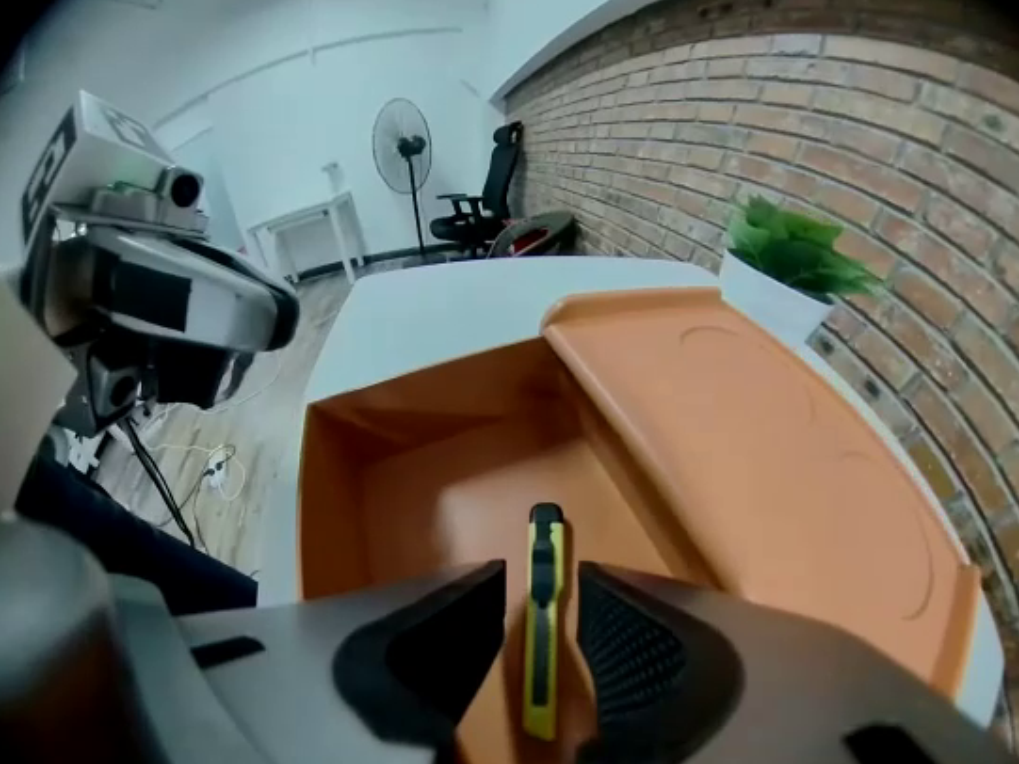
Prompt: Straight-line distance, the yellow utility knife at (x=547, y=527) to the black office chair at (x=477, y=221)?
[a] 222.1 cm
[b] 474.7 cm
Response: a

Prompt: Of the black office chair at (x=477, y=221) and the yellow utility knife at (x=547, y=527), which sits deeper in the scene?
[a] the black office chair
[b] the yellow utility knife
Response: a

